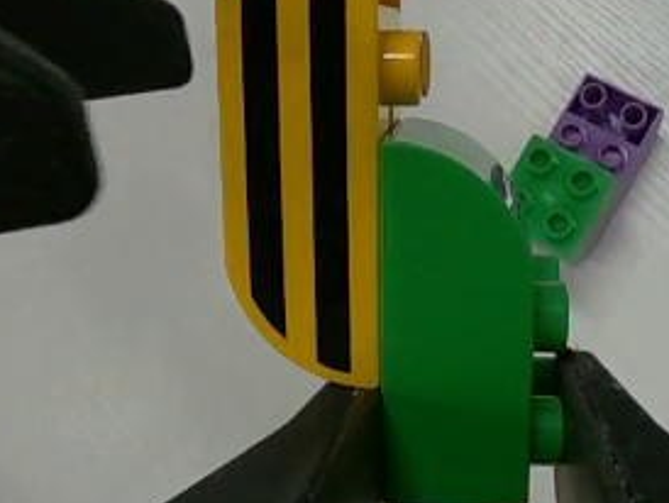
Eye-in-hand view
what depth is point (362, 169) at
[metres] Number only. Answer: 0.114
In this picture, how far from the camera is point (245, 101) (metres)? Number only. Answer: 0.115
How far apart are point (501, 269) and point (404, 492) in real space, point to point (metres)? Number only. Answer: 0.032
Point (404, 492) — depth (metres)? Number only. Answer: 0.123
